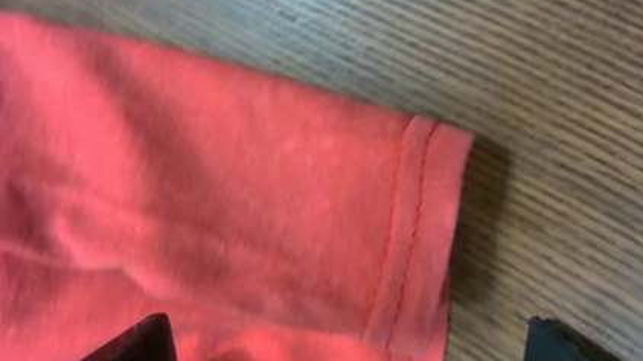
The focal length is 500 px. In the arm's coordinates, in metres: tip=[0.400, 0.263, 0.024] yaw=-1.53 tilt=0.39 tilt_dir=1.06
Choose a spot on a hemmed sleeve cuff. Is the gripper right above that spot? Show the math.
Hemmed sleeve cuff: pixel (413, 244)
Spot straight below the gripper: (398, 277)
Offset right in the image ≈ 0.002 m
Offset up in the image ≈ 0.009 m
Image right, in the arm's axes = (cos(yaw), sin(yaw)) = (cos(-1.53), sin(-1.53)) = (0.041, -0.999)
Image up, in the arm's axes = (-sin(yaw), cos(yaw)) = (0.999, 0.041)
Move = offset right * image right + offset up * image up = 0.002 * (0.041, -0.999) + 0.009 * (0.999, 0.041) = (0.009, -0.002) m
Target = tip + move = (0.400, 0.263) + (0.009, -0.002) = (0.409, 0.261) m
Distance to move = sqrt(0.009^2 + (-0.002)^2) = 0.009 m
Lined up (within 0.02 m)? 0.009 < 0.02, so yes
